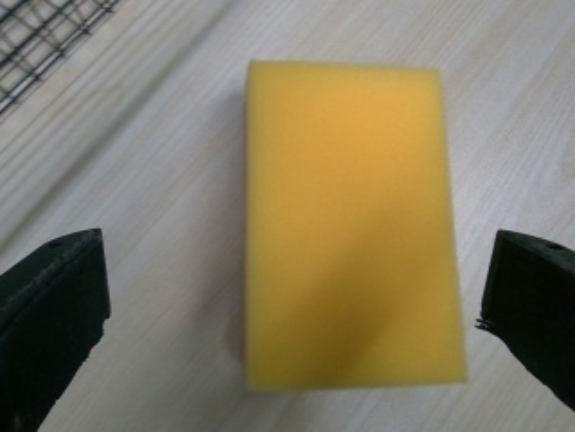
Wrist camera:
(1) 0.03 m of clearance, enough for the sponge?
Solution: nope
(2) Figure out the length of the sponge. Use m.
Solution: 0.106 m
